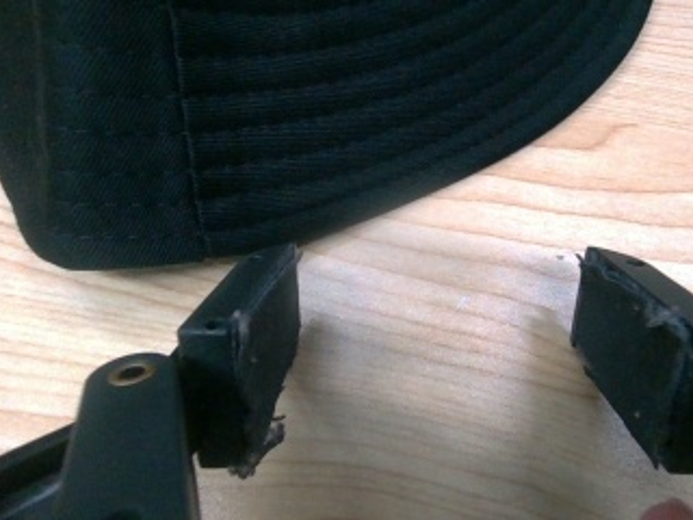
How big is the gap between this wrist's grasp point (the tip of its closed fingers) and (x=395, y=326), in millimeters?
12

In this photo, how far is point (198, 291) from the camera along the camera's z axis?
12.6 cm

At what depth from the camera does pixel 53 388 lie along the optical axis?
0.382 ft

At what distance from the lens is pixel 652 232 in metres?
0.122

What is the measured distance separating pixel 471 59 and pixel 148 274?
10.7cm

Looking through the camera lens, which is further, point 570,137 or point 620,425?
point 570,137

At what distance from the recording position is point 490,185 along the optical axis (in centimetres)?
13.3

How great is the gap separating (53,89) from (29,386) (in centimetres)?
6.8

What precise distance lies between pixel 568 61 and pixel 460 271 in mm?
82

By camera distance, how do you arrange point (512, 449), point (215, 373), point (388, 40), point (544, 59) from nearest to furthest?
point (215, 373)
point (512, 449)
point (388, 40)
point (544, 59)

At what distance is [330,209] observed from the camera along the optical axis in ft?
0.401

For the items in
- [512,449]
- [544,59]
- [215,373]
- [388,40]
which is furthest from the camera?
[544,59]

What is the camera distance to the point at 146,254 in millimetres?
115

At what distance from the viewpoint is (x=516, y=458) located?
9.9 centimetres

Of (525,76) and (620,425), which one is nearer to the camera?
(620,425)

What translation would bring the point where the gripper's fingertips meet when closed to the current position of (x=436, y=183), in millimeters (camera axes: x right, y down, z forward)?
(6, -30, 18)

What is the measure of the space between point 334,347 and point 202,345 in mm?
52

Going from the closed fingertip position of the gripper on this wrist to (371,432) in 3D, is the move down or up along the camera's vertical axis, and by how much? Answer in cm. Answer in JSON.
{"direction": "down", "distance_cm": 3.0}

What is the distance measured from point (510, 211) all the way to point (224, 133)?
0.078 m

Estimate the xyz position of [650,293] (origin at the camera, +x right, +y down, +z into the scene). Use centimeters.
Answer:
(4.8, 0.5, 7.0)

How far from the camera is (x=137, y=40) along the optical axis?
0.099m

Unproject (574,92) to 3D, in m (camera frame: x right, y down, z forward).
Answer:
(0.073, -0.053, 0.143)

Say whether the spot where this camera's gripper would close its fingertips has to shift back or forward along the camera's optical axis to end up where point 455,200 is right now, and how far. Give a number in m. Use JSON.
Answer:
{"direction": "forward", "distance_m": 0.020}

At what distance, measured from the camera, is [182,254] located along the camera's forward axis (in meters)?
0.117

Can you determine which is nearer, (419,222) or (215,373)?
(215,373)

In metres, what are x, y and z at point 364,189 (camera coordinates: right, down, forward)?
(0.005, -0.018, 0.124)

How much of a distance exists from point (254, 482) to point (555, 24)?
0.157 meters
